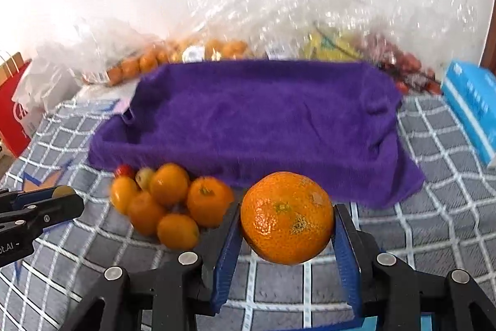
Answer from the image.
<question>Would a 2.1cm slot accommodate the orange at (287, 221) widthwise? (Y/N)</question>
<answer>N</answer>
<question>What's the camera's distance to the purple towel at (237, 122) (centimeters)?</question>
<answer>31.5</answer>
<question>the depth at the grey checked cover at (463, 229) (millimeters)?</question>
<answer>184</answer>
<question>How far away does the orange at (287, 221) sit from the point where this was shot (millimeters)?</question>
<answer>96</answer>
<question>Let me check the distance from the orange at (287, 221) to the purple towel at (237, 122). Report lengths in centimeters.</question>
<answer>23.5</answer>
